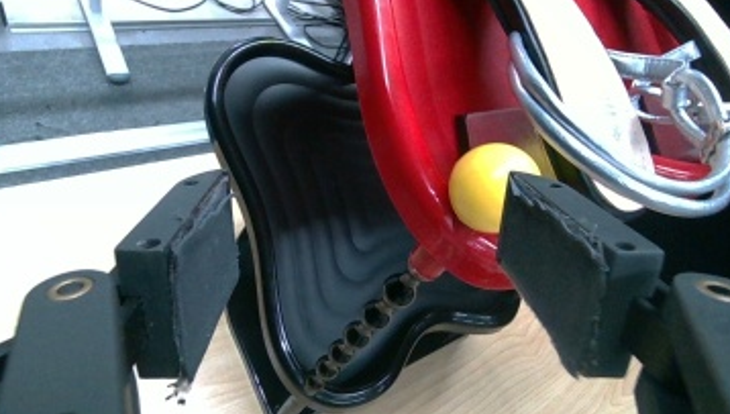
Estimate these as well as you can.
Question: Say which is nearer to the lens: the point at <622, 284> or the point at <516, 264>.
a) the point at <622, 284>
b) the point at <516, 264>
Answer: a

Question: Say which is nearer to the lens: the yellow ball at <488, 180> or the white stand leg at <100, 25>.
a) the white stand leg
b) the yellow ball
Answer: b

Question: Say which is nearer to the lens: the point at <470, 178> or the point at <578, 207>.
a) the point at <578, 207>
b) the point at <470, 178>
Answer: a

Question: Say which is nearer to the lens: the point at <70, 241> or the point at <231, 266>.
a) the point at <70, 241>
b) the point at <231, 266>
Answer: b

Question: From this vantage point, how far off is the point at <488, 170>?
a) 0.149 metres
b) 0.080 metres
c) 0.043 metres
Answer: a

